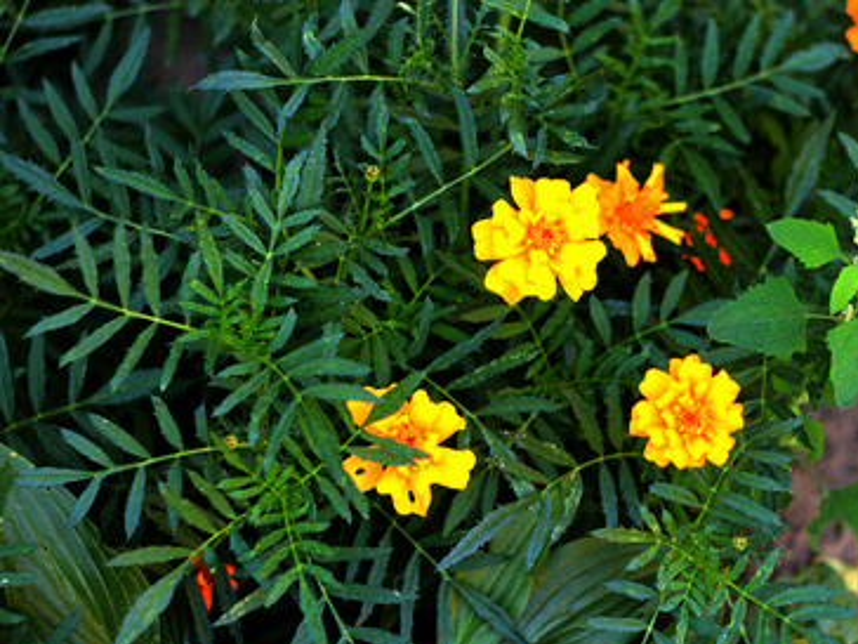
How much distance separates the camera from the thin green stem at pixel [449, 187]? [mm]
The camera is 545 millimeters from the thin green stem at pixel [449, 187].
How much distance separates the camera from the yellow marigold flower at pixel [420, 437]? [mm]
The camera is 518 millimeters from the yellow marigold flower at pixel [420, 437].
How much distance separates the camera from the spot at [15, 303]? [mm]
The camera is 629 millimeters from the spot at [15, 303].
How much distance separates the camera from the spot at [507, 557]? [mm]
The camera is 564 millimeters from the spot at [507, 557].
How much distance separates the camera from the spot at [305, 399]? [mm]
The camera is 506 millimeters from the spot at [305, 399].
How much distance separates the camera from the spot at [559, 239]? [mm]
The camera is 517 millimeters from the spot at [559, 239].
